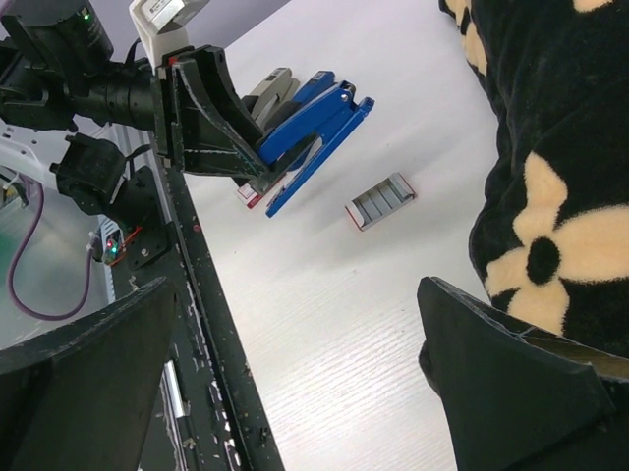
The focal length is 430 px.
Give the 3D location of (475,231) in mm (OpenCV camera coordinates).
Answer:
(137, -4, 366)

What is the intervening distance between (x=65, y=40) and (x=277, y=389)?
0.368m

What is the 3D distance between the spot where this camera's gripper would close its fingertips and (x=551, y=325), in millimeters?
154

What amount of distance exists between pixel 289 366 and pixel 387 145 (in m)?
0.286

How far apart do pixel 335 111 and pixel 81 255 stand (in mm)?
523

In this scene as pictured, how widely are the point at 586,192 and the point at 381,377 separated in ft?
0.785

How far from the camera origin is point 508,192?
1.082 ft

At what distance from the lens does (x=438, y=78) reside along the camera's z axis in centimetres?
54.4

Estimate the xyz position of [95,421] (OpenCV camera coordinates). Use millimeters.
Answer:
(-47, 40, 89)

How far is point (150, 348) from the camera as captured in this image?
0.122 meters

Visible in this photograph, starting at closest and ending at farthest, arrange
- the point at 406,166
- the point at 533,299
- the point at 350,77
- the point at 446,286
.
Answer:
the point at 446,286, the point at 533,299, the point at 406,166, the point at 350,77

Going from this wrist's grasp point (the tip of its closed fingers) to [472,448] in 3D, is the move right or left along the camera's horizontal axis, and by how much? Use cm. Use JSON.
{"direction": "right", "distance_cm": 4.6}

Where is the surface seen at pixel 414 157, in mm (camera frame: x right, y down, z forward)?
(117, -92, 502)

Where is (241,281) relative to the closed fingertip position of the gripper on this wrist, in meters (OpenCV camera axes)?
(-0.083, 0.039, 0.368)

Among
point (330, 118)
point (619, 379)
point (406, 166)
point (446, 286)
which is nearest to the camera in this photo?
point (619, 379)

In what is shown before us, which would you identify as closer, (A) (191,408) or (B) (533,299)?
(B) (533,299)

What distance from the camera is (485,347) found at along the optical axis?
98mm

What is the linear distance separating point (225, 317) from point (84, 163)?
26.9 centimetres

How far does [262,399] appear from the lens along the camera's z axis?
0.433 m

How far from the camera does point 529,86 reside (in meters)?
0.322

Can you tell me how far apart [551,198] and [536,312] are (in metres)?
0.071

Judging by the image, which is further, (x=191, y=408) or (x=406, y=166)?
(x=406, y=166)

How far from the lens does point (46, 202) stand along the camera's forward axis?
78.9 centimetres

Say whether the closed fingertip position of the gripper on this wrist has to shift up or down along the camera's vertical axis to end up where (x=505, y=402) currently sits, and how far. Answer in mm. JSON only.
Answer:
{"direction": "down", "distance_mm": 17}

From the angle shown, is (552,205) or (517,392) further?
(552,205)

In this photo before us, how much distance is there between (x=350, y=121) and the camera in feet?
1.137

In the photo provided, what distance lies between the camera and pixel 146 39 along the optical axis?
332 mm
